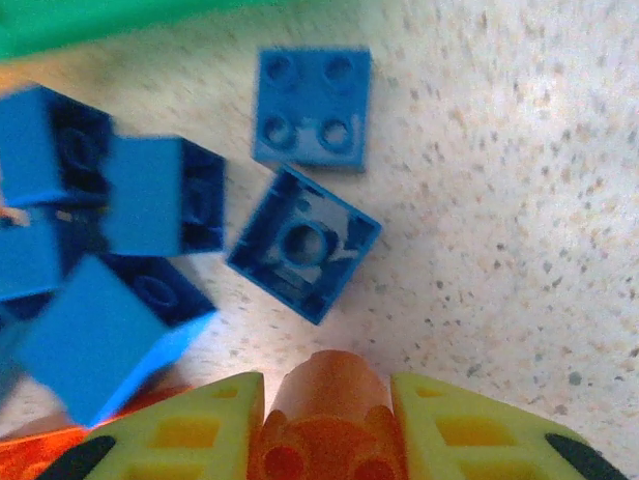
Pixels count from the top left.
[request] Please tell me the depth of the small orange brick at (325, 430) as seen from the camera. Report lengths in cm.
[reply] 6.9 centimetres
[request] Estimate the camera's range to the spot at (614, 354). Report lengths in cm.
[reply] 11.6 centimetres
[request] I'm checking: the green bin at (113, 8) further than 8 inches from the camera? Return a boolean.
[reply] False
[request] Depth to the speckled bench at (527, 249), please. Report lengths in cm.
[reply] 12.0 centimetres
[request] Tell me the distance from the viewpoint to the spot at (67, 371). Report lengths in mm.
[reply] 112 millimetres
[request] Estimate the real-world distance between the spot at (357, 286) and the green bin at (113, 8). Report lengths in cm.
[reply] 10.3 centimetres
